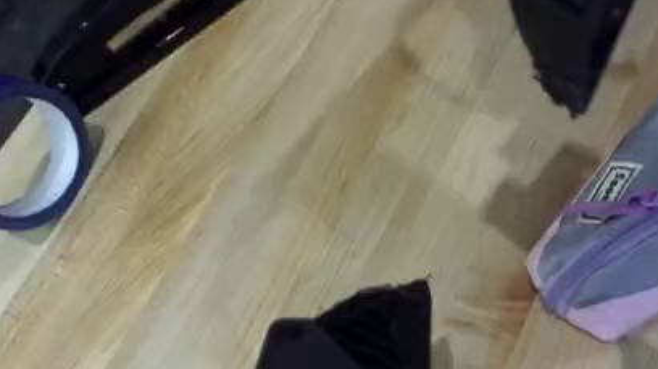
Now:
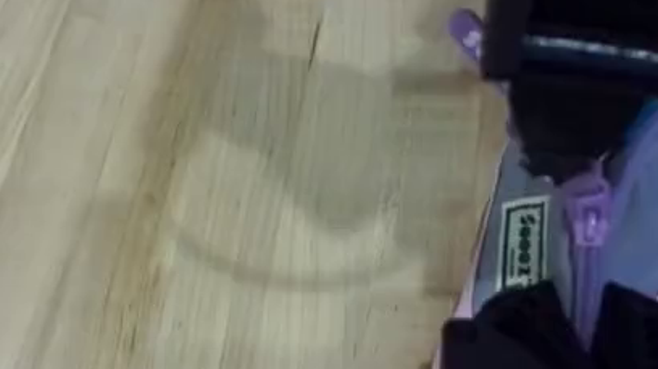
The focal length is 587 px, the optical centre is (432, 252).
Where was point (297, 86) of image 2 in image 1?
[499, 45]
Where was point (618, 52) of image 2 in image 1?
moved
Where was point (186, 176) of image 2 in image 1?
[406, 89]
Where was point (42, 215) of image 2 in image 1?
[312, 91]
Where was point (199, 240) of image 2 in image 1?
[402, 134]
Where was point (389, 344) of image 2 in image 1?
[504, 237]
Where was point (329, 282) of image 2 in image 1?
[478, 185]
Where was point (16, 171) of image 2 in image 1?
[304, 59]
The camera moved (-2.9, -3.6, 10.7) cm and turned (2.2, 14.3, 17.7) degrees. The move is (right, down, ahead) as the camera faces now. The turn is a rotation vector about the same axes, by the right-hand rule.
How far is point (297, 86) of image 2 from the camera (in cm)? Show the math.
Same point in image 1: (499, 45)
Lens distortion: small
Corrected for the turn = (499, 45) rotated by (-2.2, -14.3, -17.7) degrees = (291, 79)
Parallax in y = 79 − 86 = -7 px, too small to triangulate
Estimated depth ≈ 30.5 cm
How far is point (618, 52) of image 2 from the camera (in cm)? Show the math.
Same point in image 1: it moved, so can't triangulate
Estimated depth ≈ 9.3 cm
